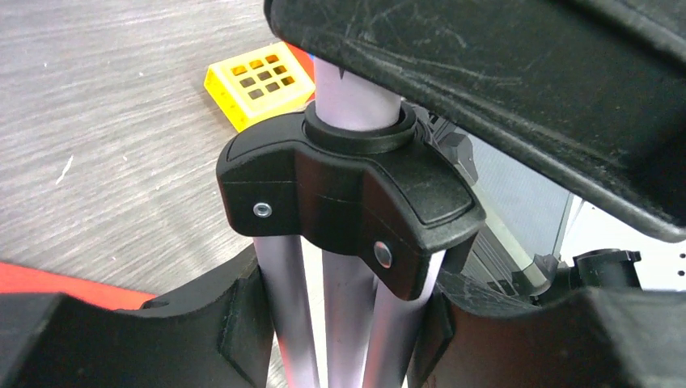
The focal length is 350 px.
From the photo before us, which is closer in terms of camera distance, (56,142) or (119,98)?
(56,142)

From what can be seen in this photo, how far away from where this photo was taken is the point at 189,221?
307 mm

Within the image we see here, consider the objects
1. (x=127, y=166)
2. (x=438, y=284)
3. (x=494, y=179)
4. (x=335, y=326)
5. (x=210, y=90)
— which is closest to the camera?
(x=438, y=284)

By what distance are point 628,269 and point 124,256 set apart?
0.527 m

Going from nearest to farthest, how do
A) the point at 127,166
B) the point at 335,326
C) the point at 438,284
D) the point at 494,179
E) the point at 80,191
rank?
the point at 438,284, the point at 335,326, the point at 80,191, the point at 127,166, the point at 494,179

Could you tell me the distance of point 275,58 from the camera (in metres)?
0.380

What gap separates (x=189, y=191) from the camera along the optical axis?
12.44 inches

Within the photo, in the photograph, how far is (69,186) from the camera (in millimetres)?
270

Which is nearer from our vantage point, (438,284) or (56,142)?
(438,284)

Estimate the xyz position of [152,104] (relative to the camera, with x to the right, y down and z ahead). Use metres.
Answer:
(-0.177, -0.084, 0.323)

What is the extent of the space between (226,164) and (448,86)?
54 mm

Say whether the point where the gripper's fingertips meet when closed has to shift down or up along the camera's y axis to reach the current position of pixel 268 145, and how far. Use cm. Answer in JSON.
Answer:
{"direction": "up", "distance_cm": 3.0}

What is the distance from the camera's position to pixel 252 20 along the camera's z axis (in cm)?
41.6

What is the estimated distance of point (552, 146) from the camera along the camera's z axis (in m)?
0.064

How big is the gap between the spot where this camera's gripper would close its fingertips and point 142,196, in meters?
0.222

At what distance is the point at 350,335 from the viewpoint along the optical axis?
11.3cm

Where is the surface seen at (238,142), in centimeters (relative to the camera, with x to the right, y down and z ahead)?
(-2.6, -1.3, 8.8)

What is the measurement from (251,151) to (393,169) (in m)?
0.034

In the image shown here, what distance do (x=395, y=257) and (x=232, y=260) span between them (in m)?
0.054

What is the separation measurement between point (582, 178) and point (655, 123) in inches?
0.62

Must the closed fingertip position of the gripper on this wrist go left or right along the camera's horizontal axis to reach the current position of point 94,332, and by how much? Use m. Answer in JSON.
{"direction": "left", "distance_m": 0.025}

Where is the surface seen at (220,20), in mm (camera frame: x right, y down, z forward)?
(-139, -198, 393)

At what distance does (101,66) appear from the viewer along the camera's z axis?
31.1cm

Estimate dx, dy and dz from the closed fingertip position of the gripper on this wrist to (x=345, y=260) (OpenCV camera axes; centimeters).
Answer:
(0.4, 0.0, -5.1)

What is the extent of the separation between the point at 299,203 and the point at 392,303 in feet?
0.117

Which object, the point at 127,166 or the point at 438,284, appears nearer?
the point at 438,284

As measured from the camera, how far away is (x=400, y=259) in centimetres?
7.5
